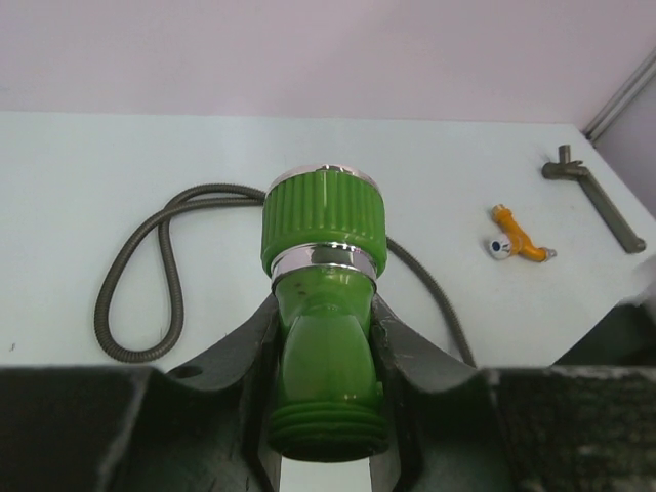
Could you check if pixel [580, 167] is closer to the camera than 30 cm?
no
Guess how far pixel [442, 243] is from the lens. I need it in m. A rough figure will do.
Roughly 0.59 m.
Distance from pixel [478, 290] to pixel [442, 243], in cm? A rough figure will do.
About 9 cm, straight-line.
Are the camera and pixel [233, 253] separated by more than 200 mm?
yes
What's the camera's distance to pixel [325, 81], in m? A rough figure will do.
Estimated at 0.66 m.
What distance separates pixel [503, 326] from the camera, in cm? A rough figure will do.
The depth is 53 cm.
